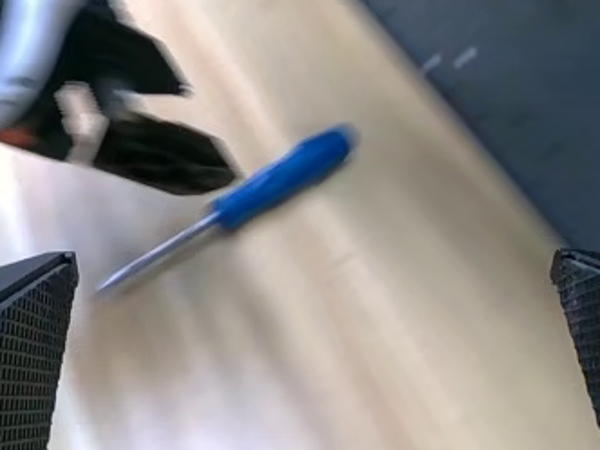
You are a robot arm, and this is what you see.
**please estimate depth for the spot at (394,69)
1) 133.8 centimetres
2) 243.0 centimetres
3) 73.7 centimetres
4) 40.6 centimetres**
4

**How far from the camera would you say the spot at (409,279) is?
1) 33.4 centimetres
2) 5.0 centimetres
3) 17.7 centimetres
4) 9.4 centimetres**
1

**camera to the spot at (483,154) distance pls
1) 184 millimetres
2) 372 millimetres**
2

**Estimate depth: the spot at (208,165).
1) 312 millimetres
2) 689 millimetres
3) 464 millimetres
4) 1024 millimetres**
1

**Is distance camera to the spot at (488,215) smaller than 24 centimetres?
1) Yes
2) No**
2

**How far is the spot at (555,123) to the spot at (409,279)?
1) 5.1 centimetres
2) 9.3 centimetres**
2

